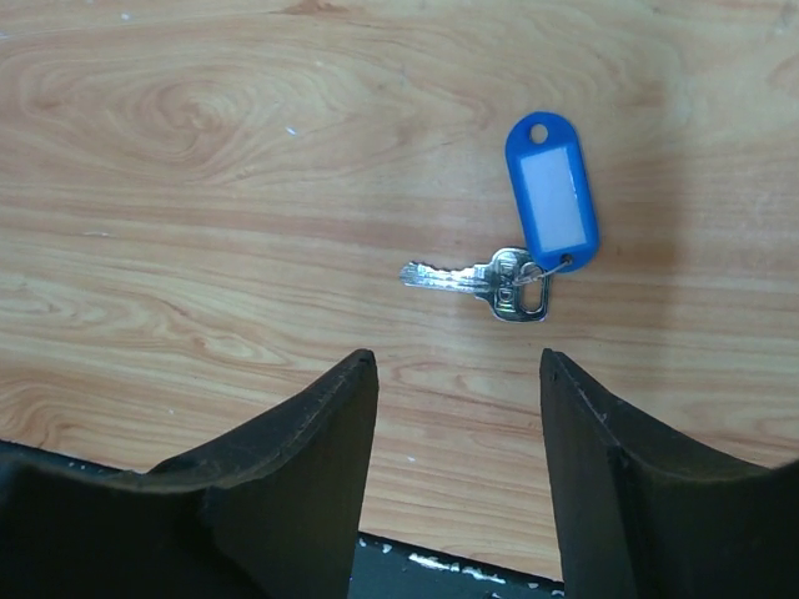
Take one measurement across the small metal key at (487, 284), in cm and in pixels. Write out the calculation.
True size: about 4.9 cm
Edges: (407, 284), (549, 284)
Apparent size = 549 - 407 = 142 px
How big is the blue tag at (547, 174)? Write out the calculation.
True size: about 4.8 cm
Edges: (534, 112), (568, 271)
Apparent size = sqrt((568 - 534)^2 + (271 - 112)^2) = 163 px
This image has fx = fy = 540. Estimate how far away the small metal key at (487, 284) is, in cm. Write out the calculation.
Depth = focal length * true size / apparent size = 540 * 4.9 / 142 = 18.6 cm
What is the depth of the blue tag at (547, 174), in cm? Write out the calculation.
Depth = focal length * true size / apparent size = 540 * 4.8 / 163 = 15.9 cm
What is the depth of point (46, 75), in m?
0.217
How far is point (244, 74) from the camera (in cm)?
18.9
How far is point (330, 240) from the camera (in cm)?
19.3
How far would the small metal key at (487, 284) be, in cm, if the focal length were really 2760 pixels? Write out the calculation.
Depth = focal length * true size / apparent size = 2760 * 4.9 / 142 = 95.2 cm
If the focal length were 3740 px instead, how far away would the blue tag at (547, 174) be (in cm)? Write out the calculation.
Depth = focal length * true size / apparent size = 3740 * 4.8 / 163 = 110.1 cm
